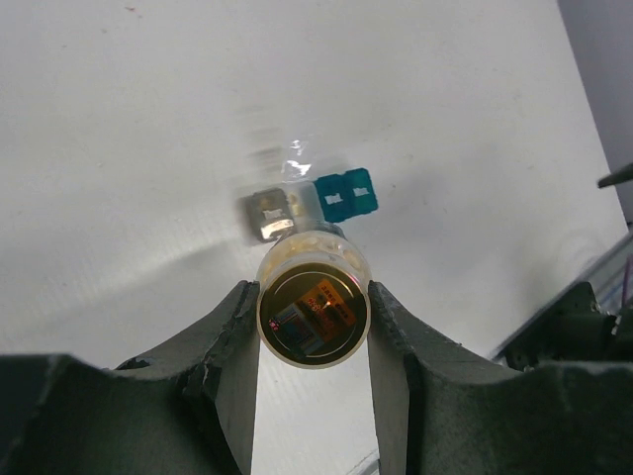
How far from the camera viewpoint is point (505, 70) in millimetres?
499

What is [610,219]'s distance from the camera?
59.3 cm

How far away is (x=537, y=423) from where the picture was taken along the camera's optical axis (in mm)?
30

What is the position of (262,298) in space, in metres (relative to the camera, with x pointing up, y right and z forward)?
(-0.019, -0.018, 0.128)

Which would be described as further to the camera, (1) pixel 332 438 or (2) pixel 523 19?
(2) pixel 523 19

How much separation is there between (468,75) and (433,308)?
0.282 metres

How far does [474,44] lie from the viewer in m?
0.474

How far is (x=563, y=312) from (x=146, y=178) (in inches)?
20.18

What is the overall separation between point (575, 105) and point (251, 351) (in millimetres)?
676

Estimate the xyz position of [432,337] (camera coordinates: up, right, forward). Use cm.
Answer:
(-2.2, 2.6, 8.7)

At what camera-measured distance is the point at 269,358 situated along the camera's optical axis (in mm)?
76

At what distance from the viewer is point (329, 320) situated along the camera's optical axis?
132 millimetres

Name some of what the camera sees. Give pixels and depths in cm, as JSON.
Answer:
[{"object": "vial", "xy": [312, 308], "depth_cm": 13.2}]

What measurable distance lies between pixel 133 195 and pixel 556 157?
0.540 m

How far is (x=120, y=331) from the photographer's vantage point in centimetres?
26.0

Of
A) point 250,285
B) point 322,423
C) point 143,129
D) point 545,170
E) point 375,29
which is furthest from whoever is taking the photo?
point 545,170

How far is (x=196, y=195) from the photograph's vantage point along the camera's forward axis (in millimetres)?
294

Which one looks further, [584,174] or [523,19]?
[584,174]
